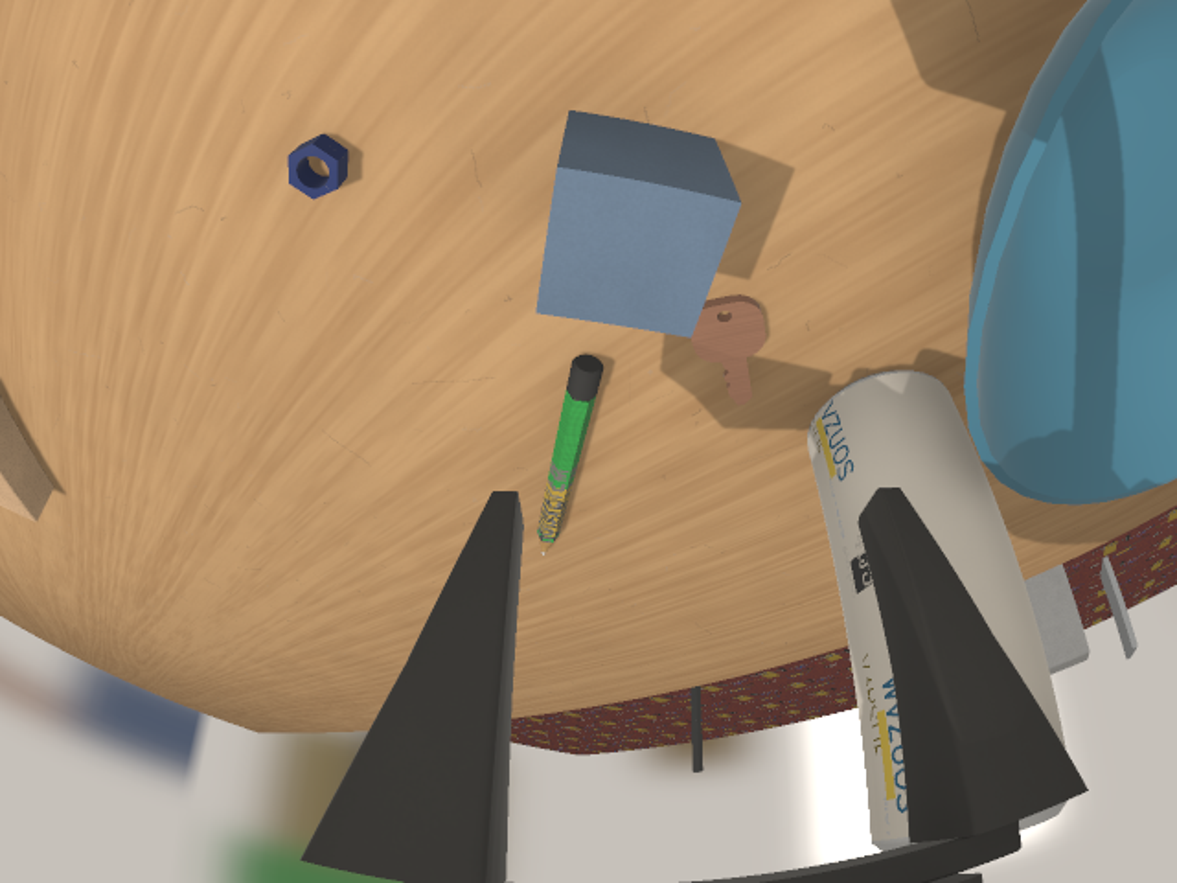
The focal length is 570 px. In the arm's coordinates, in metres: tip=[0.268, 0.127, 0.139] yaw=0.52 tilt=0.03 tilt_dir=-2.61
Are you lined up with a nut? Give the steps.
Nut: at (313, 179)
Going straight down, the gripper lands at: (681, 313)
Error right in the picture ≈ -0.090 m
Error up in the picture ≈ 0.044 m
Picture right, in the arm's axes = (cos(yaw), sin(yaw)) = (cos(0.52), sin(0.52)) = (0.868, 0.497)
Picture up, in the arm's axes = (-sin(yaw), cos(yaw)) = (-0.497, 0.868)
Move = error right * picture right + error up * picture up = -0.090 * (0.868, 0.497) + 0.044 * (-0.497, 0.868) = (-0.100, -0.007) m
Target = tip + move = (0.268, 0.127) + (-0.100, -0.007) = (0.168, 0.120) m
Length of the move = sqrt((-0.100)^2 + (-0.007)^2) = 0.100 m
Lined up (within 0.02 m)? 0.100 >= 0.02, so no
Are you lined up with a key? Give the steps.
Key: at (731, 339)
Going straight down, the gripper lands at: (681, 313)
Error right in the picture ≈ 0.014 m
Error up in the picture ≈ -0.006 m
Picture right, in the arm's axes = (cos(yaw), sin(yaw)) = (cos(0.52), sin(0.52)) = (0.868, 0.497)
Picture up, in the arm's axes = (-sin(yaw), cos(yaw)) = (-0.497, 0.868)
Move = error right * picture right + error up * picture up = 0.014 * (0.868, 0.497) + (-0.006) * (-0.497, 0.868) = (0.015, 0.002) m
Target = tip + move = (0.268, 0.127) + (0.015, 0.002) = (0.283, 0.129) m
Length of the move = sqrt(0.015^2 + 0.002^2) = 0.015 m
Lined up (within 0.02 m)? 0.015 < 0.02, so yes
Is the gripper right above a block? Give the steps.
Block: at (635, 225)
Going straight down, the gripper lands at: (681, 313)
Error right in the picture ≈ -0.015 m
Error up in the picture ≈ 0.044 m
Picture right, in the arm's axes = (cos(yaw), sin(yaw)) = (cos(0.52), sin(0.52)) = (0.868, 0.497)
Picture up, in the arm's axes = (-sin(yaw), cos(yaw)) = (-0.497, 0.868)
Move = error right * picture right + error up * picture up = -0.015 * (0.868, 0.497) + 0.044 * (-0.497, 0.868) = (-0.035, 0.031) m
Target = tip + move = (0.268, 0.127) + (-0.035, 0.031) = (0.233, 0.158) m
Length of the move = sqrt((-0.035)^2 + 0.031^2) = 0.047 m
Lined up (within 0.02 m)? 0.047 >= 0.02, so no
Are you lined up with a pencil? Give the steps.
Pencil: at (569, 444)
Going straight down, the gripper lands at: (681, 313)
Error right in the picture ≈ -0.031 m
Error up in the picture ≈ -0.046 m
Picture right, in the arm's axes = (cos(yaw), sin(yaw)) = (cos(0.52), sin(0.52)) = (0.868, 0.497)
Picture up, in the arm's axes = (-sin(yaw), cos(yaw)) = (-0.497, 0.868)
Move = error right * picture right + error up * picture up = -0.031 * (0.868, 0.497) + (-0.046) * (-0.497, 0.868) = (-0.004, -0.055) m
Target = tip + move = (0.268, 0.127) + (-0.004, -0.055) = (0.264, 0.072) m
Length of the move = sqrt((-0.004)^2 + (-0.055)^2) = 0.055 m
Lined up (within 0.02 m)? 0.055 >= 0.02, so no
